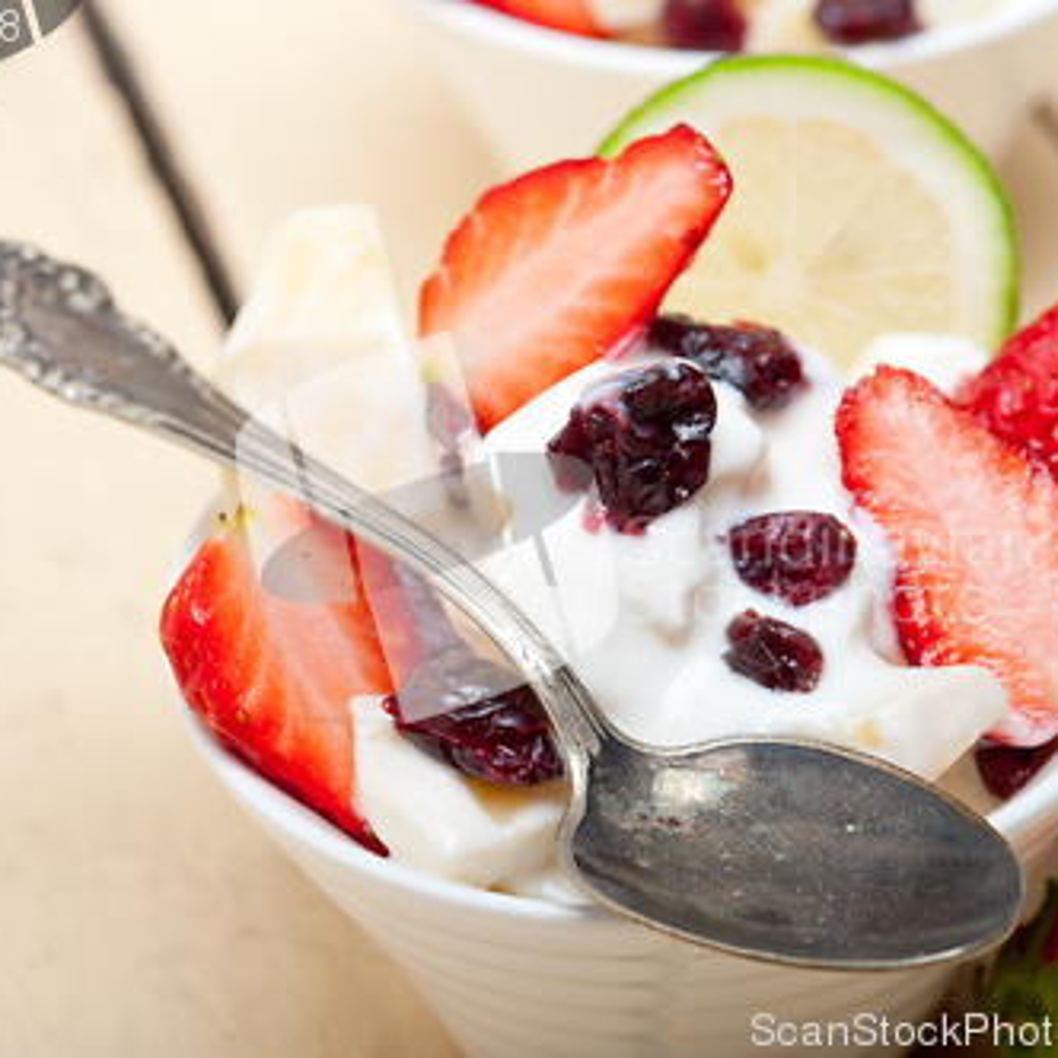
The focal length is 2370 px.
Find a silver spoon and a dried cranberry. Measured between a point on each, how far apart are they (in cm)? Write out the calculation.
Silver spoon: at (632, 804), depth ≈ 22.9 cm
Dried cranberry: at (479, 721), depth ≈ 23.2 cm
Offset across the image ≈ 1.7 cm
Depth offset = 23.2 - 22.9 = 0.3 cm
Straight-line distance = √(offset across the image² + depth offset²) = √(1.7² + 0.3²) = 1.7 cm
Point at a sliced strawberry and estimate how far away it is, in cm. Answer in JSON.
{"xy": [992, 556], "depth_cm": 25.0}
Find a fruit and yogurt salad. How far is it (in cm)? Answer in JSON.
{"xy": [689, 517], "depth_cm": 24.4}
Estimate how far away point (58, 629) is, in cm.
33.0
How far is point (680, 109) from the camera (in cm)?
30.3
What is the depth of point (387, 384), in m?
0.261
